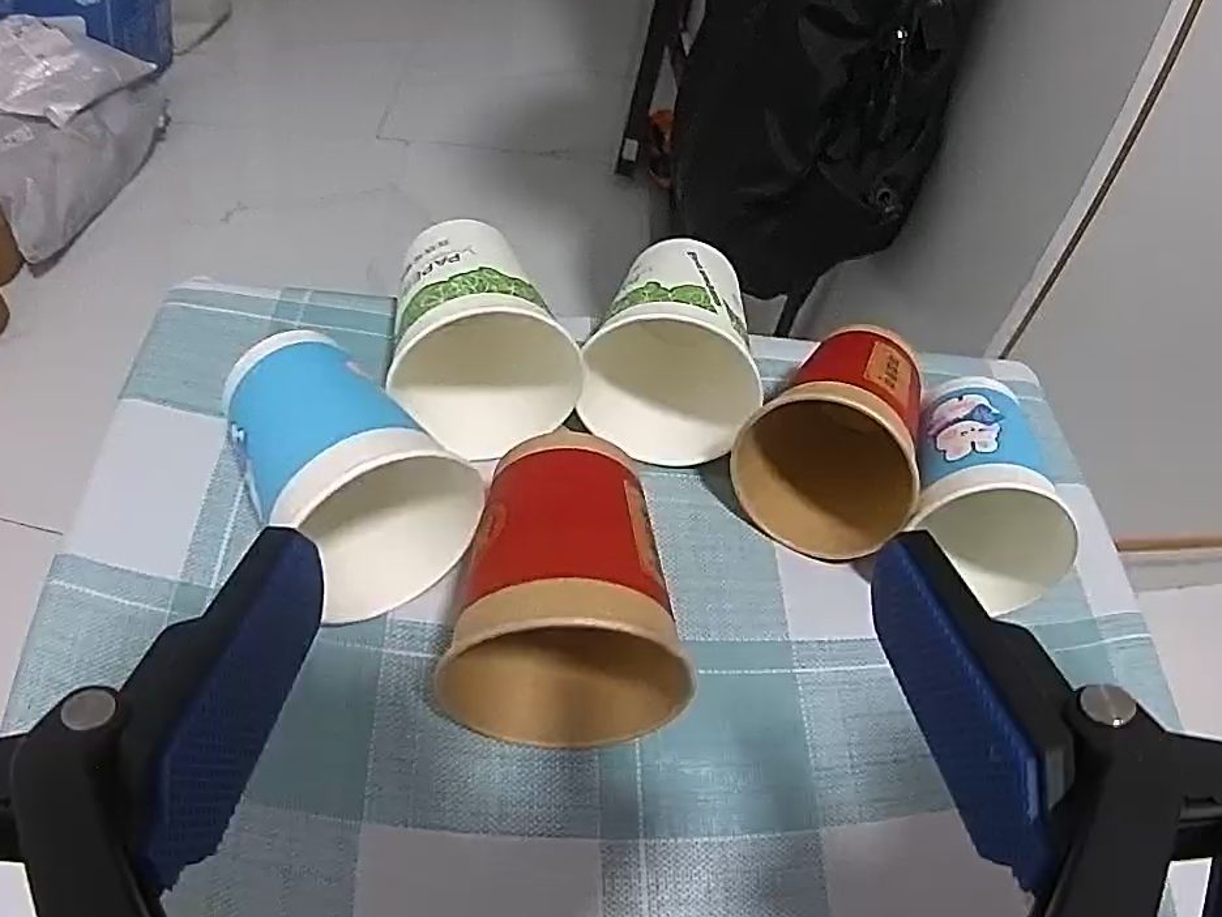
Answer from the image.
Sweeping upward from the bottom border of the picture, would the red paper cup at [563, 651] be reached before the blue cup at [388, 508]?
yes
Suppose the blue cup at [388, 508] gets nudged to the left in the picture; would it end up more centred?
no
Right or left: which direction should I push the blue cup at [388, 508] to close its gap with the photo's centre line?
right
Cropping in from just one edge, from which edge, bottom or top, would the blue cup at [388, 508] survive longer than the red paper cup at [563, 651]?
bottom
